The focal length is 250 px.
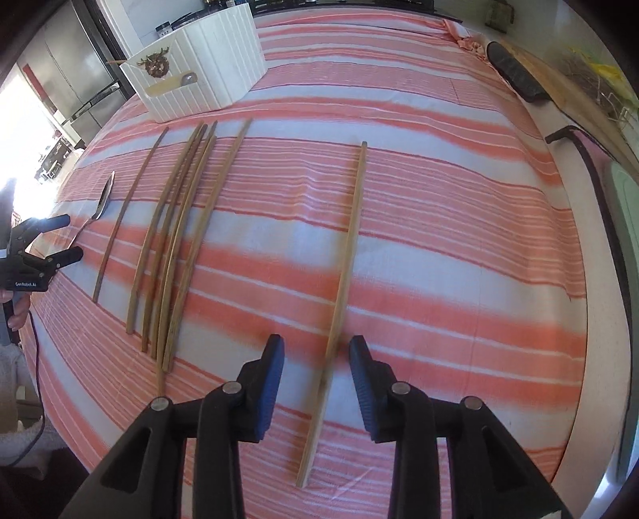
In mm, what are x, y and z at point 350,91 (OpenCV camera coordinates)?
(37, -197, 206)

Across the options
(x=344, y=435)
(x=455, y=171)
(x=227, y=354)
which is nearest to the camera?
(x=344, y=435)

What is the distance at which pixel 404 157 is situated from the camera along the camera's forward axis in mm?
163

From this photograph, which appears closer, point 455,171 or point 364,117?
point 455,171

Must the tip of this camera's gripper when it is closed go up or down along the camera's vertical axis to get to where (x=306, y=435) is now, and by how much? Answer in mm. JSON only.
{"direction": "down", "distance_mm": 47}

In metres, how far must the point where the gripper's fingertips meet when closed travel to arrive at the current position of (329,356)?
0.01

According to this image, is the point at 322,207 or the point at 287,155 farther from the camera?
the point at 287,155

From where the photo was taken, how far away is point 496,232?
0.435 ft

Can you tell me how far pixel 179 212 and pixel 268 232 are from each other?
0.285 feet

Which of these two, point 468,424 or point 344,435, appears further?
point 344,435

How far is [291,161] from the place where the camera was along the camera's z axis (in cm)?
17.5

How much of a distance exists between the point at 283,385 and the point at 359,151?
0.557ft

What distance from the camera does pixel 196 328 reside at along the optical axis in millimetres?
139

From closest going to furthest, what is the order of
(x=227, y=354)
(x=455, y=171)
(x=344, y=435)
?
(x=344, y=435), (x=227, y=354), (x=455, y=171)

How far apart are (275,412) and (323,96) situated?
0.913ft

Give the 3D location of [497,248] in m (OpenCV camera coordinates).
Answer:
(0.120, -0.018, 0.129)

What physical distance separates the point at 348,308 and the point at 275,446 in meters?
0.09

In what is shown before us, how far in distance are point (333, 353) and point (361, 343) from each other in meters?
0.02

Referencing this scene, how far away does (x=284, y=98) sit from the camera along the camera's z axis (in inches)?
8.46

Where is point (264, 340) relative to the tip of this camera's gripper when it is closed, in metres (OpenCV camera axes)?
(-0.030, -0.001, 0.003)

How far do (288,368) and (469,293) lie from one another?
0.367 ft

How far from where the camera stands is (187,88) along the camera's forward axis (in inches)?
7.70

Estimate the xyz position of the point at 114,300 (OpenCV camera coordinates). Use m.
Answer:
(-0.170, 0.020, 0.155)

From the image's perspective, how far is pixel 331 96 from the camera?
20.6 centimetres

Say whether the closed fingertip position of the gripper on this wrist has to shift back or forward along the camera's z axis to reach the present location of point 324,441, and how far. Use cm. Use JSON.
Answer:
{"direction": "back", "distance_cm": 2.2}

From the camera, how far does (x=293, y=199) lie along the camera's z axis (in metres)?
0.16

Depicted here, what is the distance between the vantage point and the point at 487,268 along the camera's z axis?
0.414ft
